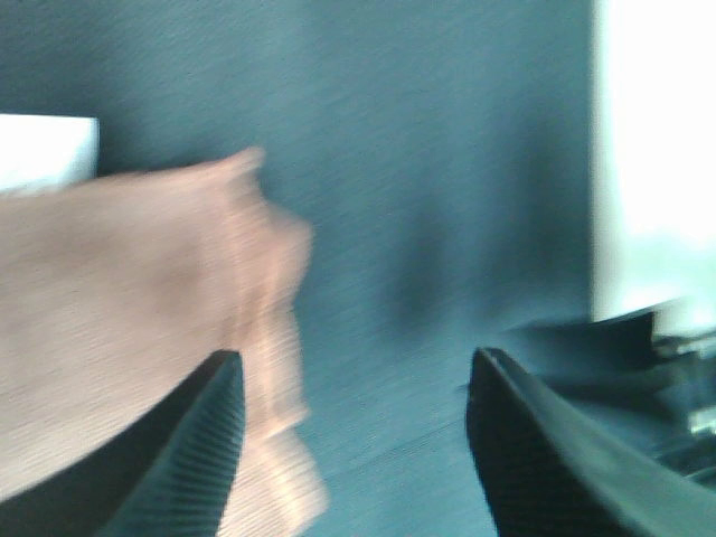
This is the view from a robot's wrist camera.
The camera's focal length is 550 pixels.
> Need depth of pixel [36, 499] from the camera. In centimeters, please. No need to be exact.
Roughly 7 centimeters from the viewpoint.
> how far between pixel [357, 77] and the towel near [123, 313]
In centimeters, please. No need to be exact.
Roughly 14 centimeters.
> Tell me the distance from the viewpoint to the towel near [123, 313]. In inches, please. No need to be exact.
Close to 7 inches.
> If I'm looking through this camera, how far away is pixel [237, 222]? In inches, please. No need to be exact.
The camera is 8 inches from pixel [237, 222].
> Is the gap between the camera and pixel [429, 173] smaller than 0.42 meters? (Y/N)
Y.
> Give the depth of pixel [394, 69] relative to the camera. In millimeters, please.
I'd say 264 millimeters.
